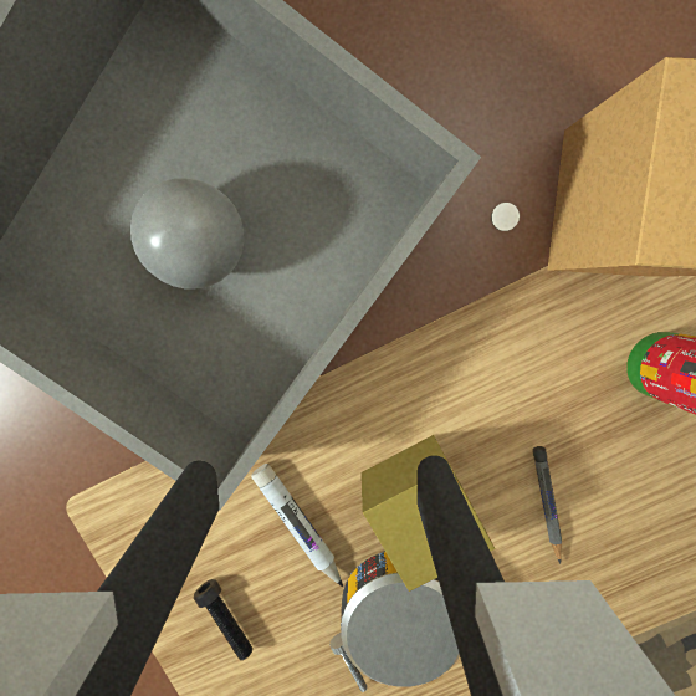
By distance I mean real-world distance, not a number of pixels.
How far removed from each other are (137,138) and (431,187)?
0.622 feet

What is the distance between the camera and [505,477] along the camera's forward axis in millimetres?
323

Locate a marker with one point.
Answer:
(296, 521)

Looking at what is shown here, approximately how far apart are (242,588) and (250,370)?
165mm

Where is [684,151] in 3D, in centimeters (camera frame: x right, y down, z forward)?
(14.7, -8.6, 20.0)

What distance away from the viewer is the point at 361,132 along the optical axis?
28.3 centimetres

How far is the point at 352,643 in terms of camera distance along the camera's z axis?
0.999 ft

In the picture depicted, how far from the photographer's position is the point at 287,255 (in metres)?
0.300

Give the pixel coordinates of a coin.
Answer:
[505, 216]

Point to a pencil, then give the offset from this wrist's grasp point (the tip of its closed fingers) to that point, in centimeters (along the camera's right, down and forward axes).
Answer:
(548, 500), offset (14.9, 6.2, 17.2)

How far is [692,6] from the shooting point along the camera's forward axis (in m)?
0.280

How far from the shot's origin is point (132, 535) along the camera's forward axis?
1.093 feet

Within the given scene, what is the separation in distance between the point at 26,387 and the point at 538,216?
1.206 ft

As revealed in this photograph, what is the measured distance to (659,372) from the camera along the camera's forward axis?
0.278 m

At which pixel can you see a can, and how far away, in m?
(395, 627), 0.302 m

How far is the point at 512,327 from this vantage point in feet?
1.011

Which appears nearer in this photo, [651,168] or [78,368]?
[651,168]

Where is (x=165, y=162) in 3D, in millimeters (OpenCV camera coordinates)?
(-117, -119, 293)

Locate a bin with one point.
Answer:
(233, 129)

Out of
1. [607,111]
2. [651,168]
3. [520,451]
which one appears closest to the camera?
[651,168]

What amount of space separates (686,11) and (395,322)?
0.851ft

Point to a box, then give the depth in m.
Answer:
(631, 180), 0.214 m

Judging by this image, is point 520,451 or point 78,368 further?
point 520,451
